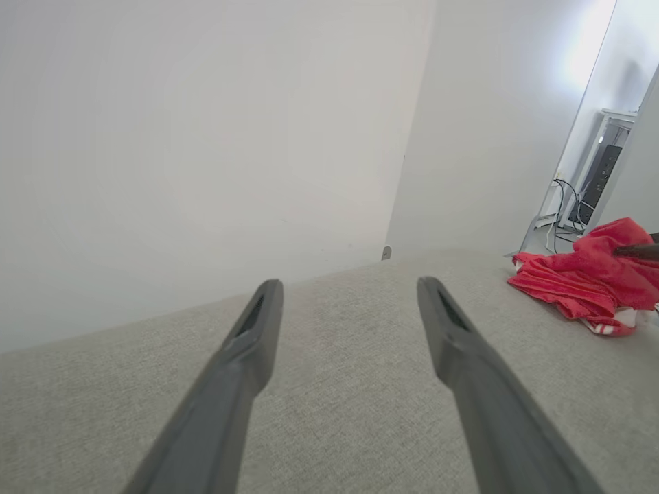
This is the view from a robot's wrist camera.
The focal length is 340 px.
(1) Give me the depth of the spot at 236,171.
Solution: 45.0 cm
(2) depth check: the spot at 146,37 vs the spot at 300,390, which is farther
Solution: The spot at 146,37
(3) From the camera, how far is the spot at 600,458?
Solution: 21.0 cm
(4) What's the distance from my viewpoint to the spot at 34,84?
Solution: 29.6 cm
